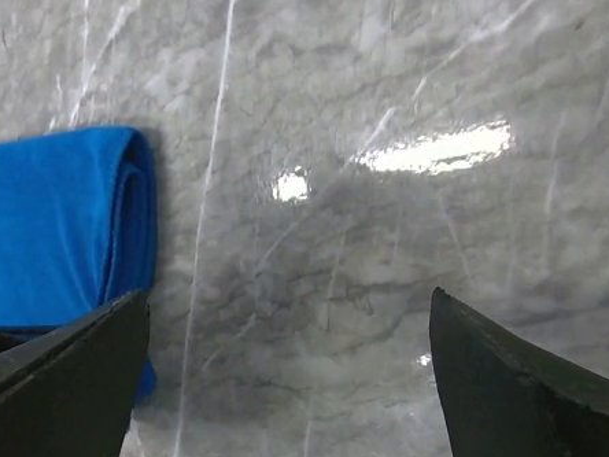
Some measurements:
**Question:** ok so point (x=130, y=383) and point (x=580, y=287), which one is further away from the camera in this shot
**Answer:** Looks like point (x=580, y=287).

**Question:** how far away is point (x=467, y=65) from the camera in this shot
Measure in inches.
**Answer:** Somewhere near 6.9 in.

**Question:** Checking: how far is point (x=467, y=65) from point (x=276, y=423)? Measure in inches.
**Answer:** ~6.4 in

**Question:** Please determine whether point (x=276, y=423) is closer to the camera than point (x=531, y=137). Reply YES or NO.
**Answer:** NO

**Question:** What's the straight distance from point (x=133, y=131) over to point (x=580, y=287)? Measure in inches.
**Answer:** They're about 7.8 in apart.

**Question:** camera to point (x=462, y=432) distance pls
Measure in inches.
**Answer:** Estimated at 4.6 in.

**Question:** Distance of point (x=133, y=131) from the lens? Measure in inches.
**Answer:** Depth: 10.0 in.

